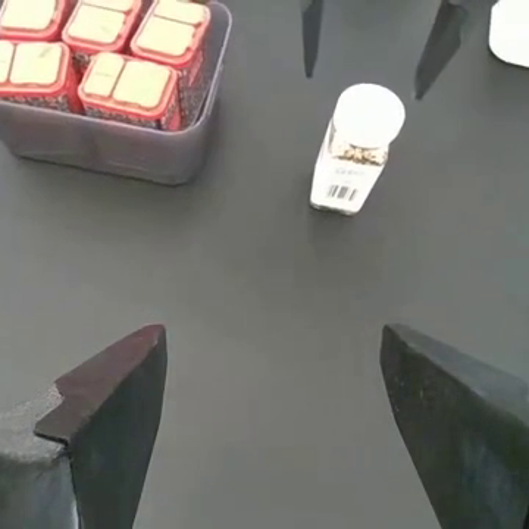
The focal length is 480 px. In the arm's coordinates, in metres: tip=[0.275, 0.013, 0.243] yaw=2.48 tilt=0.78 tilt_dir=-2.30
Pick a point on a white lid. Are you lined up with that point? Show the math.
White lid: pixel (368, 118)
Spot straight below the gripper: (221, 444)
Error right in the image ≈ 0.091 m
Error up in the image ≈ 0.192 m
Image right, in the arm's axes = (cos(yaw), sin(yaw)) = (cos(2.48), sin(2.48)) = (-0.789, 0.614)
Image up, in the arm's axes = (-sin(yaw), cos(yaw)) = (-0.614, -0.789)
Move = error right × image right + error up × image up = 0.091 × (-0.789, 0.614) + 0.192 × (-0.614, -0.789) = (-0.190, -0.096) m
New position = tip + move = (0.275, 0.013) + (-0.190, -0.096) = (0.085, -0.083) m
Length of the move = √((-0.190)² + (-0.096)²) = 0.213 m
Lined up (within 0.02 m)? 0.213 ≥ 0.02, so no
